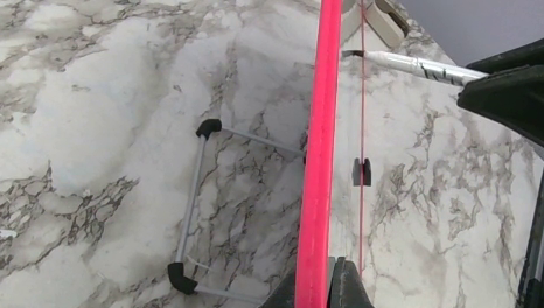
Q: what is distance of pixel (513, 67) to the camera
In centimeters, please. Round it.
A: The camera is 26 centimeters from pixel (513, 67).
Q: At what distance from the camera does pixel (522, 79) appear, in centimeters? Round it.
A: Around 25 centimeters.
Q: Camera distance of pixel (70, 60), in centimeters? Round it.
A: It's roughly 42 centimeters from the lens.
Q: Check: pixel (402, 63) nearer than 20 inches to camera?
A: Yes
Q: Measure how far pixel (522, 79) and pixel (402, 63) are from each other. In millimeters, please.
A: Close to 64 millimeters.
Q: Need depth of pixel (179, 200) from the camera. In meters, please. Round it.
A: Its depth is about 0.40 meters.
